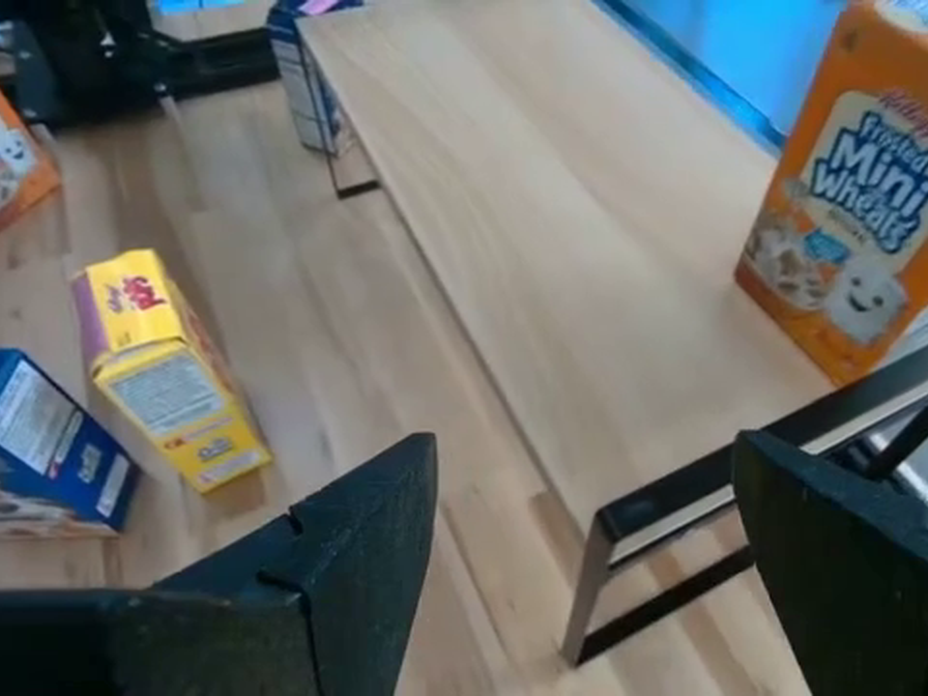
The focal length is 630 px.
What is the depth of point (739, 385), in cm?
24.7
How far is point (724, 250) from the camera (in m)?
0.293
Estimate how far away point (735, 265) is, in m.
0.287
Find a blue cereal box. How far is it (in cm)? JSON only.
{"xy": [16, 466], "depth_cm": 27.8}
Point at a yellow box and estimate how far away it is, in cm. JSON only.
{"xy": [155, 358], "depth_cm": 27.7}
